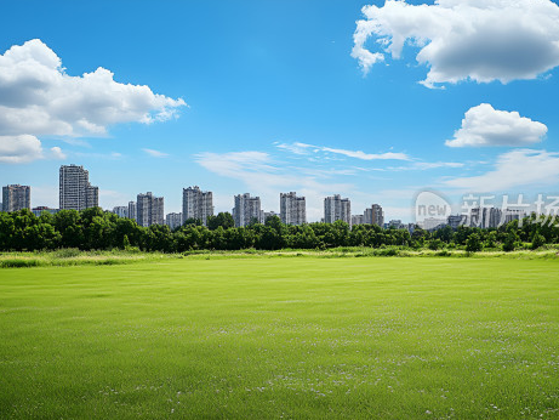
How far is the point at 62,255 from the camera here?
217 ft

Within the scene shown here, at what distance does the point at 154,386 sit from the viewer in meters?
9.46

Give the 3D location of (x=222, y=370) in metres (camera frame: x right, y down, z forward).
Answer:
(-1.33, 3.66, 10.73)

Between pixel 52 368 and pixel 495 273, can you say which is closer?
pixel 52 368

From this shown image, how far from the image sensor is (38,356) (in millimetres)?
11376

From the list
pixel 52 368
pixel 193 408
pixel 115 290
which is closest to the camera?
pixel 193 408

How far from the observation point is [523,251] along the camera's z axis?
79.0 meters

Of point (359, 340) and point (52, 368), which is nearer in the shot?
point (52, 368)

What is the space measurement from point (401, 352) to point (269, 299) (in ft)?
37.8

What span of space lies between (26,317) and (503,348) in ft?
52.2

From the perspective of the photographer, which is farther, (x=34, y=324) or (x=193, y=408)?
(x=34, y=324)

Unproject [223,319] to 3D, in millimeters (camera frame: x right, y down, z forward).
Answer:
(-2094, 4028, 17302)

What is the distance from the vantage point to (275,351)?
500 inches

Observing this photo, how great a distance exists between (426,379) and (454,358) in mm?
2154

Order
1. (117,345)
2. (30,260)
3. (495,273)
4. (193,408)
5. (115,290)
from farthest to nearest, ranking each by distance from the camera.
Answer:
(30,260) → (495,273) → (115,290) → (117,345) → (193,408)

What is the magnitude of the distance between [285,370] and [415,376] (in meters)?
2.75

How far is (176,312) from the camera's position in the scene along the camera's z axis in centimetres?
1877

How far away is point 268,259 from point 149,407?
67919 millimetres

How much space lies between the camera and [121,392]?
355 inches

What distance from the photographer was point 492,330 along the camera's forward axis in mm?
16412

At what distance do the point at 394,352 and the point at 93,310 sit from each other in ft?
40.4

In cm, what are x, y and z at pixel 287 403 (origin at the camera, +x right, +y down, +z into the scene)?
(11, 359, 896)

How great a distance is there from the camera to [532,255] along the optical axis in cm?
7347
